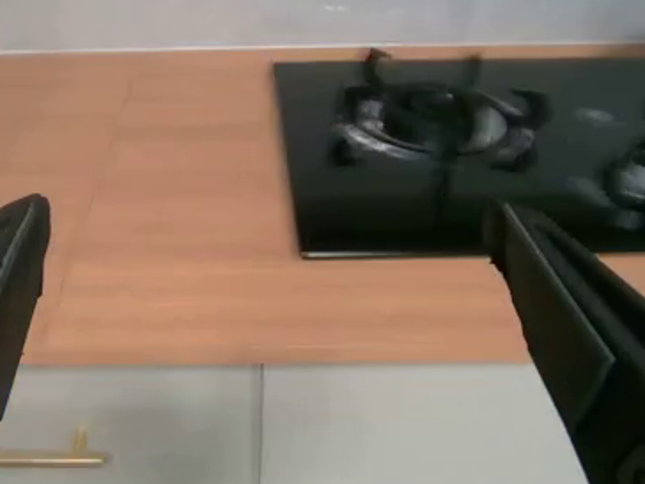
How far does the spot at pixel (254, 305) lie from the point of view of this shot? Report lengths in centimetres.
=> 44.9 centimetres
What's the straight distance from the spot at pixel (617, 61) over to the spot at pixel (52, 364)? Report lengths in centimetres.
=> 82.8 centimetres
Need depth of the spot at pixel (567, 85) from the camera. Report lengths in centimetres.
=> 79.1 centimetres
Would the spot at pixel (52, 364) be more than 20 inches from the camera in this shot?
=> no
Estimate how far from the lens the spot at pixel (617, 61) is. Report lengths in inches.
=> 34.1 inches
